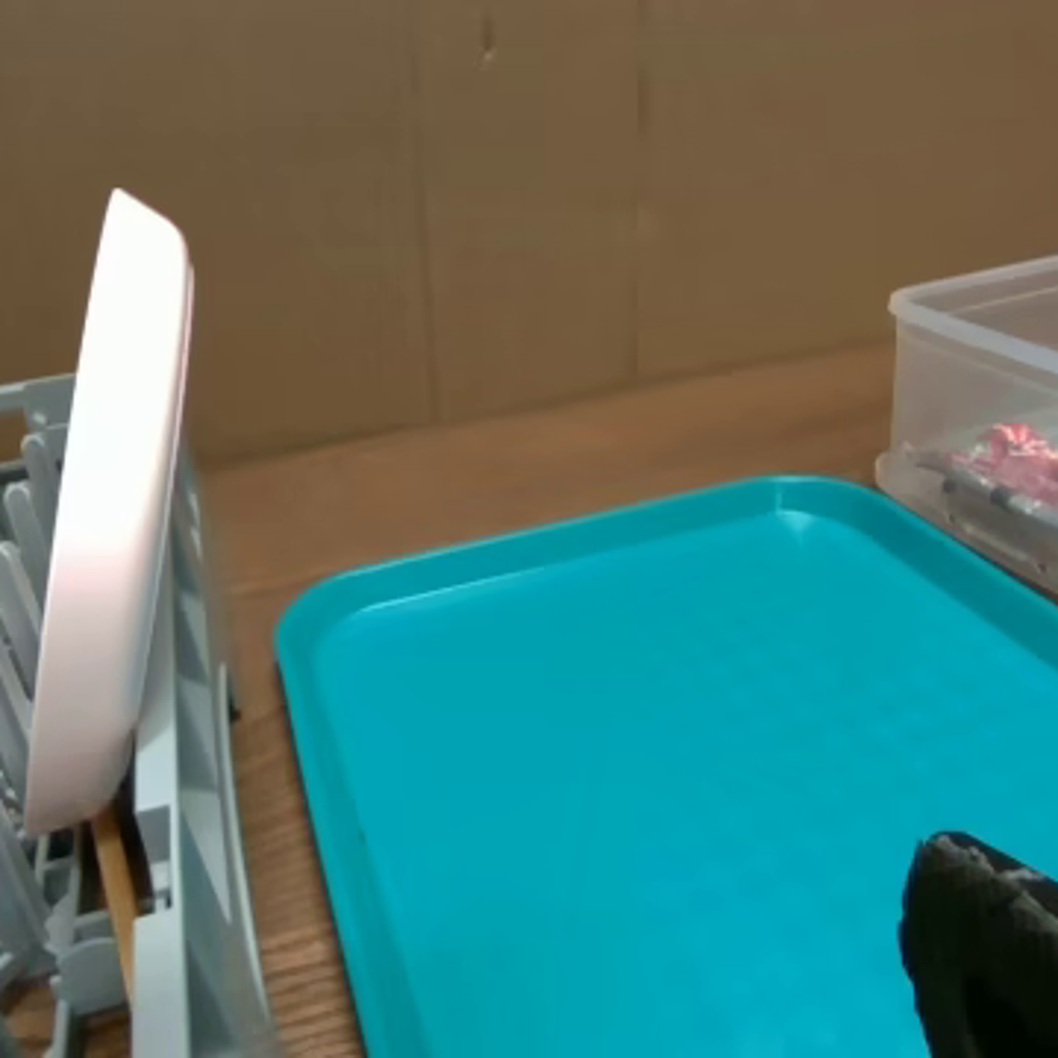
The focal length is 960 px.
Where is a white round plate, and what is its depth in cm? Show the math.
Position in the image: (133, 362)
Edges: (74, 820), (150, 213)
Span in pixels = sqrt((150 - 74)^2 + (820 - 213)^2) = 612 px
True span: about 14.5 cm
Depth = focal length * true span / span in pixels = 960 * 14.5 / 612 = 22.7 cm
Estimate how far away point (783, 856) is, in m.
0.303
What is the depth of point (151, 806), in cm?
20.4
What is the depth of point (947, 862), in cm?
8.8
